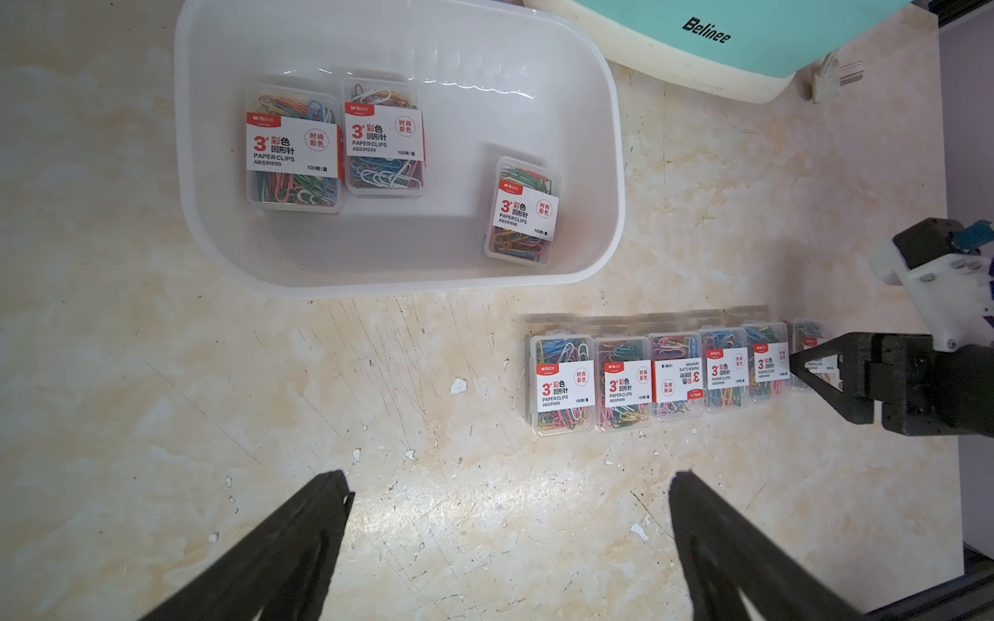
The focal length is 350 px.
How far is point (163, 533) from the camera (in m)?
0.207
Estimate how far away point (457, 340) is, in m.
0.261
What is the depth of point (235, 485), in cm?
21.7
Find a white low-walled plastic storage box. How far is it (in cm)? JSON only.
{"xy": [509, 74], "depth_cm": 25.9}
